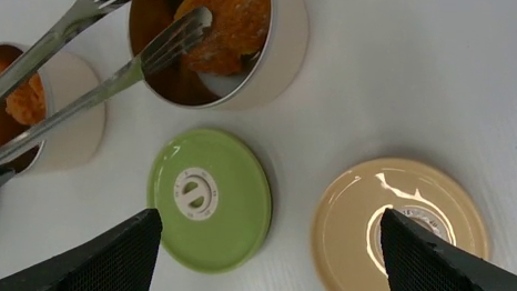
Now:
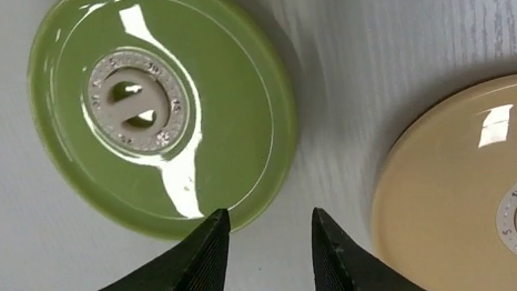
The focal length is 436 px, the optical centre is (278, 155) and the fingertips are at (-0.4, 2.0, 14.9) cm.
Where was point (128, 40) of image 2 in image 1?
[191, 163]
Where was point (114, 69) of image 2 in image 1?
[187, 176]
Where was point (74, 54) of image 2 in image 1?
[168, 172]
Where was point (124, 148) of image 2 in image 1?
[189, 219]
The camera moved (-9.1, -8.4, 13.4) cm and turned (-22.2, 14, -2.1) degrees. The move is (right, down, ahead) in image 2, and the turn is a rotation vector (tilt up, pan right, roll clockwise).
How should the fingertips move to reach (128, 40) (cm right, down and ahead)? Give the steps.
Match in image 1: (191, 163)
Lens distortion: small
With the camera's turn undone = (191, 163) rotated by (22.2, -14, 2.1) degrees = (62, -28)
Shift in y = -28 - 40 = -68 px
Pixels from centre = -28 - 155 = -183 px
Depth = (focal length * move down - pixels from centre * move ahead) / shift = (436 * (-8.4) - (-183) * 13.4) / (-68) = (-3662.4 - (-2452.2)) / (-68) = -1210.2 / (-68) = 17.8 cm
Right of the camera = (x - centre x) * depth / focal length = (128 - 278) * 17.8 / 436 = -6.1 cm
Down from the camera = (y - centre y) * depth / focal length = (40 - 155) * 17.8 / 436 = -4.7 cm
Offset = (right, down, depth) - fingertips = (-6.1, -4.7, 17.8) - (-0.4, 2.0, 14.9) = (-5.7, -6.7, 2.9) cm
Would closing now pinch that exact spot? no
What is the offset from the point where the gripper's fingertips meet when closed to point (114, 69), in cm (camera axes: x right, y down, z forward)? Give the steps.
Match in image 1: (187, 176)
Lens distortion: small
With the camera's turn undone = (187, 176) rotated by (22.2, -14, 2.1) degrees = (58, -12)
Shift in y = -12 - 69 = -81 px
Pixels from centre = -12 - 155 = -167 px
Depth = (focal length * move down - pixels from centre * move ahead) / shift = (436 * (-8.4) - (-167) * 13.4) / (-81) = (-3662.4 - (-2237.8)) / (-81) = -1424.6 / (-81) = 17.6 cm
Right of the camera = (x - centre x) * depth / focal length = (114 - 278) * 17.6 / 436 = -6.6 cm
Down from the camera = (y - centre y) * depth / focal length = (69 - 155) * 17.6 / 436 = -3.5 cm
Offset = (right, down, depth) - fingertips = (-6.6, -3.5, 17.6) - (-0.4, 2.0, 14.9) = (-6.2, -5.5, 2.7) cm
Would closing now pinch that exact spot? no
